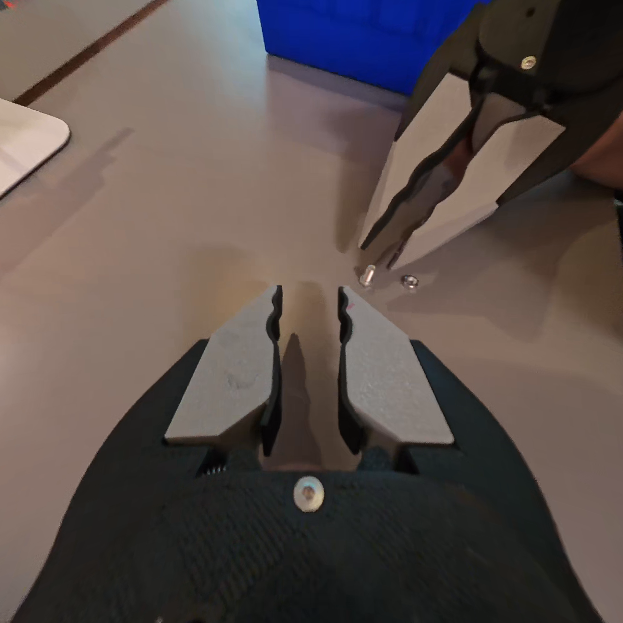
Input: How far off is the spot at (307, 323) from whoever took this picture?
(A) 19 cm
(B) 10 cm
Output: A
Input: Estimate the true distance between the spot at (54, 436) and the spot at (456, 399).
(A) 21 cm
(B) 8 cm
(C) 13 cm
Output: A
Input: Tell me how far into the scene the spot at (456, 399) sits, measured from the camera.
(A) 7 cm
(B) 15 cm
(C) 60 cm
(D) 30 cm
Output: A
Input: the camera and the spot at (67, 136) less than 57 cm apart?
(A) Yes
(B) No
Output: A
Input: Tell me if the spot at (508, 25) is nearer to the camera than 7 cm.
(A) Yes
(B) No
Output: B
